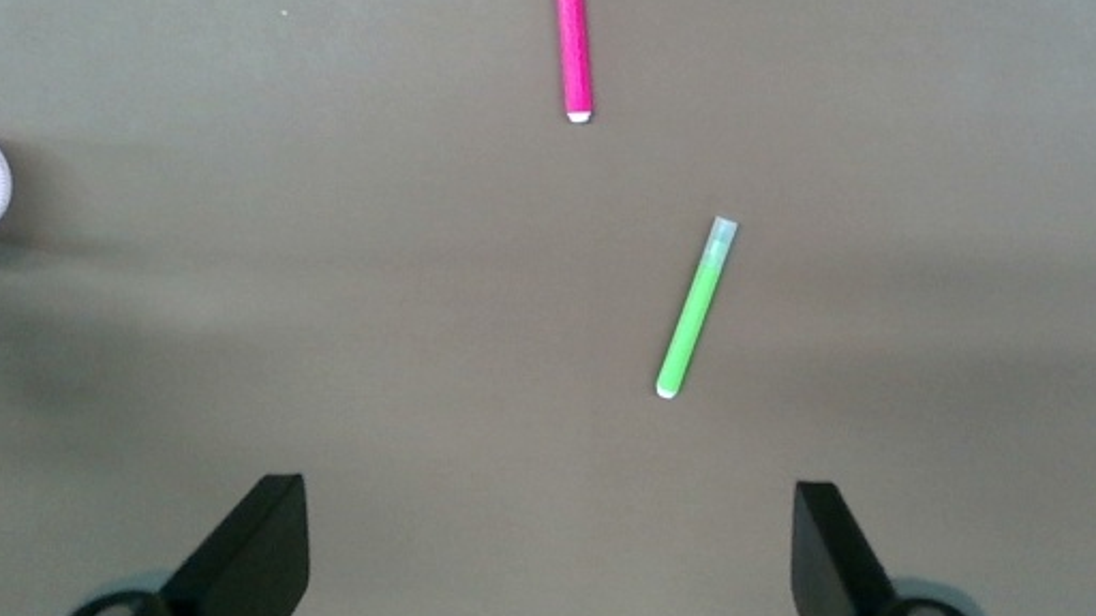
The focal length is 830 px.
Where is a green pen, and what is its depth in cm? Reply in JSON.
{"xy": [724, 229], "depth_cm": 56.5}
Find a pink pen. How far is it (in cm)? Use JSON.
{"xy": [576, 80], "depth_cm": 54.6}
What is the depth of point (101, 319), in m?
0.588
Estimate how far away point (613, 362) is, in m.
0.582
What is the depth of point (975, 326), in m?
0.571
